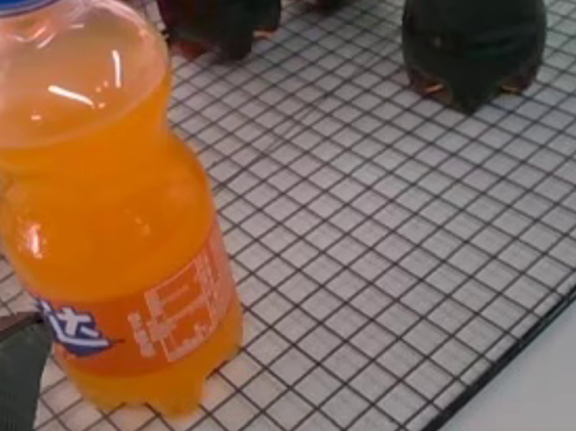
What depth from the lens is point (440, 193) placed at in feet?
1.079

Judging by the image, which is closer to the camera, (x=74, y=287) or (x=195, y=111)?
(x=74, y=287)

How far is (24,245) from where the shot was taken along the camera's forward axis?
216mm

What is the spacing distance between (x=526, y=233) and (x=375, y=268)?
0.186 feet

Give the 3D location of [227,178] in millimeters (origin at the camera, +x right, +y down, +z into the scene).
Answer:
(-26, -15, 354)

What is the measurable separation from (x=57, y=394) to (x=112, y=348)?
6.0cm

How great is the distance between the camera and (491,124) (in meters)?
0.357

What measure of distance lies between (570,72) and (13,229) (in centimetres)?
26.3

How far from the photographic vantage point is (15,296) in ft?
1.045

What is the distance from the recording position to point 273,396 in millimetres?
269

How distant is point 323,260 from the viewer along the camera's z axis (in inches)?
12.22

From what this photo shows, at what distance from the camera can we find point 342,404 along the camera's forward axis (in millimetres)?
262

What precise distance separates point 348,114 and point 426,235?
0.086 m

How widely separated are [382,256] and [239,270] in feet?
0.176

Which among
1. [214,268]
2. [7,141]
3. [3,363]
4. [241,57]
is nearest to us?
[3,363]

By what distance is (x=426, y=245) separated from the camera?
30.8cm

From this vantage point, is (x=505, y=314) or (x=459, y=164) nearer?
(x=505, y=314)

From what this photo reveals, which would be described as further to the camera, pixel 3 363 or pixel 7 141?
pixel 7 141

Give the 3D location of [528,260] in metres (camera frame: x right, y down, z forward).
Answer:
(0.085, 0.016, 0.295)

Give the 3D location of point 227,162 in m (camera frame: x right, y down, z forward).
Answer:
(-0.027, -0.023, 0.363)

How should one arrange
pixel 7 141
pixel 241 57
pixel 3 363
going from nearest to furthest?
pixel 3 363, pixel 7 141, pixel 241 57

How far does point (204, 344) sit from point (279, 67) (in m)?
0.196

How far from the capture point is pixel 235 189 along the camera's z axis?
349mm
